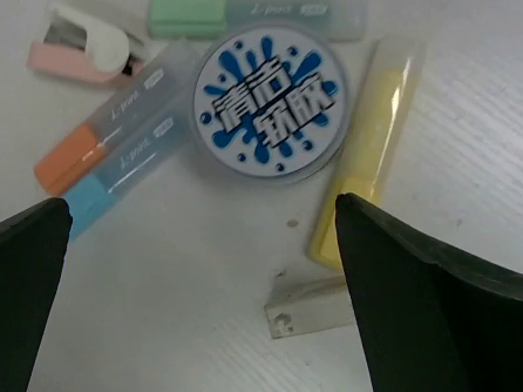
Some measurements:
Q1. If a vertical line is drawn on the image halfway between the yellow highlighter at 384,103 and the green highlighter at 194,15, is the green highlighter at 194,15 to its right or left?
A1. left

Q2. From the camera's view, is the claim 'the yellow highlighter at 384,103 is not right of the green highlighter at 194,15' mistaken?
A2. yes

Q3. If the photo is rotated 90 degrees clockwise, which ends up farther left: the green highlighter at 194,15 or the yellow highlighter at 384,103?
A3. the yellow highlighter

